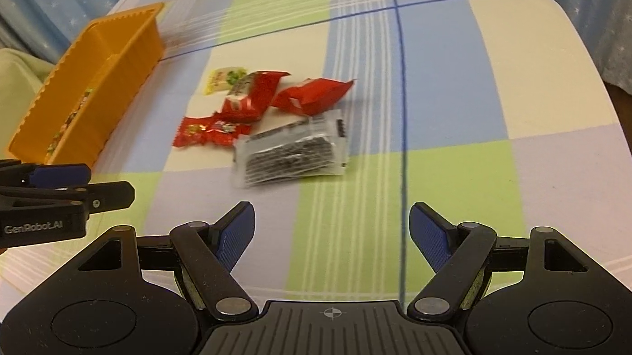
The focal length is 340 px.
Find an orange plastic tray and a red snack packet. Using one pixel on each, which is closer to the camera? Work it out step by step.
Orange plastic tray: pixel (89, 62), depth ≈ 44.6 cm
Red snack packet: pixel (309, 98), depth ≈ 25.0 cm
Comparison: 25.0 < 44.6
Answer: red snack packet
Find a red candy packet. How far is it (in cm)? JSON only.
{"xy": [213, 129], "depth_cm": 27.6}
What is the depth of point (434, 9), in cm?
31.7
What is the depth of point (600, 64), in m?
0.930
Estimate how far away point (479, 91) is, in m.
0.245
